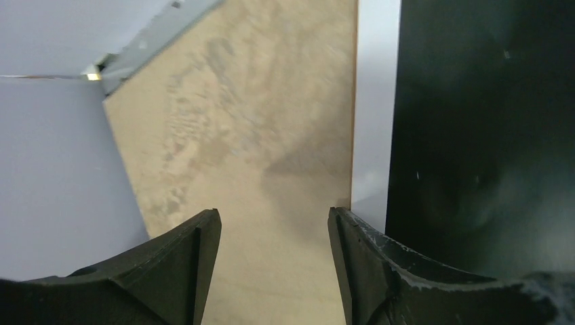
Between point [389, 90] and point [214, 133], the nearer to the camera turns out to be point [389, 90].
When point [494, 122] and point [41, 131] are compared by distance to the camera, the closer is point [494, 122].
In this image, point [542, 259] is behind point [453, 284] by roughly 6.1 centimeters.
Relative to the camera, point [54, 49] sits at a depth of 21.7 centimeters.
